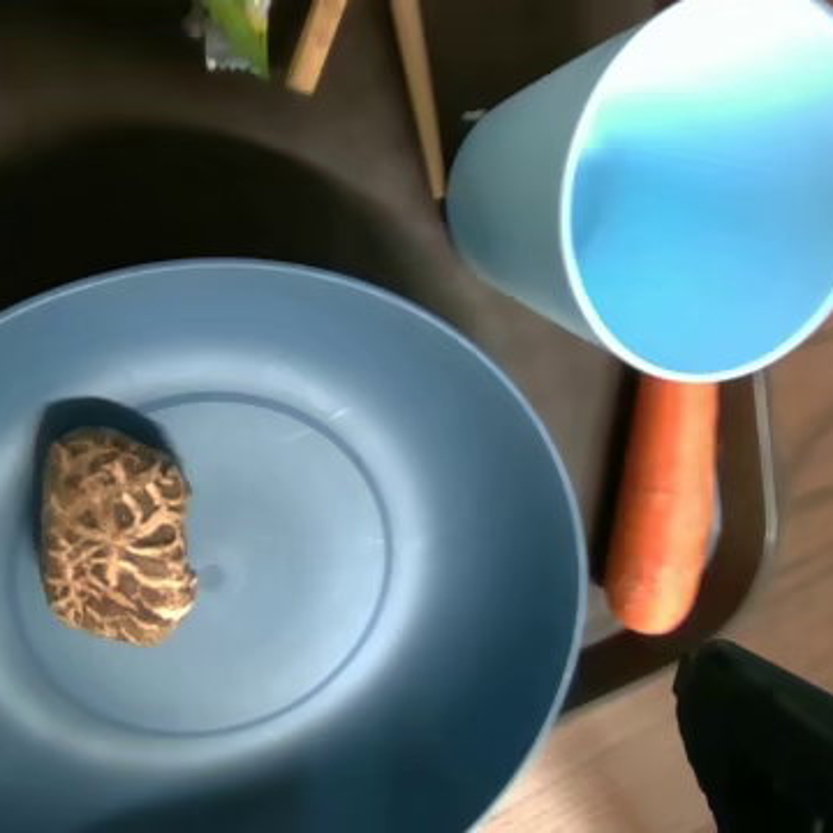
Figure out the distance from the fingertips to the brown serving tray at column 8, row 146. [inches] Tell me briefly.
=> 6.4 in from the fingertips.
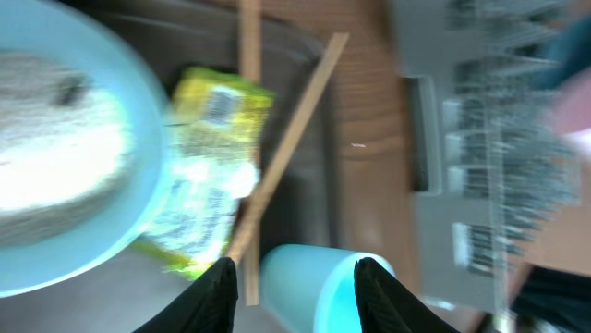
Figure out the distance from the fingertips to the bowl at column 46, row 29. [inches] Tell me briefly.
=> 6.1 in from the fingertips.
